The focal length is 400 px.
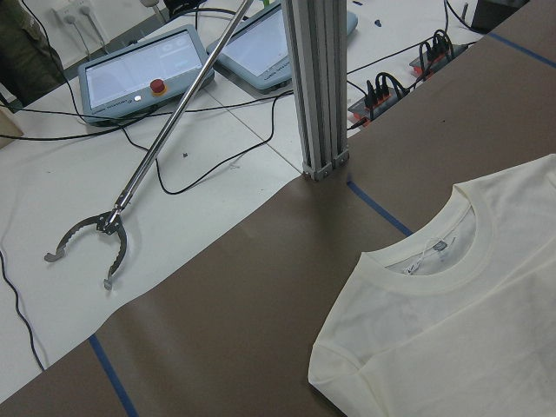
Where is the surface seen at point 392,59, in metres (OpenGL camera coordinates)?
(0.243, 0.323, -0.862)

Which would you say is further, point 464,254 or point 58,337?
point 58,337

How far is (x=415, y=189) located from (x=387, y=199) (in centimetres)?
4.2

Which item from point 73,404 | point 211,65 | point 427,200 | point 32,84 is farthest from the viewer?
point 32,84

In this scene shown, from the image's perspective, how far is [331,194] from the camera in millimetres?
580

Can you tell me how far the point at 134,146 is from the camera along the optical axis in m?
0.84

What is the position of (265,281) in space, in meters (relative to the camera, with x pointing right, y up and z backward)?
(-0.017, -0.092, -0.524)

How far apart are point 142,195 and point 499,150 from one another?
608mm

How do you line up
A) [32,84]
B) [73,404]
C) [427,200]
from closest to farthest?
[73,404] → [427,200] → [32,84]

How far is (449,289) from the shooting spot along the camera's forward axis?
0.48 metres

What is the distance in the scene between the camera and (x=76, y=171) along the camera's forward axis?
82.7 centimetres

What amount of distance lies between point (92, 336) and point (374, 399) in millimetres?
355

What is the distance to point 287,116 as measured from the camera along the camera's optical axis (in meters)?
0.82

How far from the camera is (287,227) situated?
1.847ft

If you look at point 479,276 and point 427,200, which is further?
point 427,200

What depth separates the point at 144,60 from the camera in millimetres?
942

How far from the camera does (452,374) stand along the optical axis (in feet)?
1.42

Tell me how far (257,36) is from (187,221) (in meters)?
0.48

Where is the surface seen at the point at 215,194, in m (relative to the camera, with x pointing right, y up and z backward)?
(-0.117, 0.031, -0.744)

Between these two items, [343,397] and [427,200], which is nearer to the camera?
[343,397]

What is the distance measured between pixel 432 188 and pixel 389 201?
0.06m

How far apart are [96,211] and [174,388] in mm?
421

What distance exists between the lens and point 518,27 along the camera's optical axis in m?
0.71
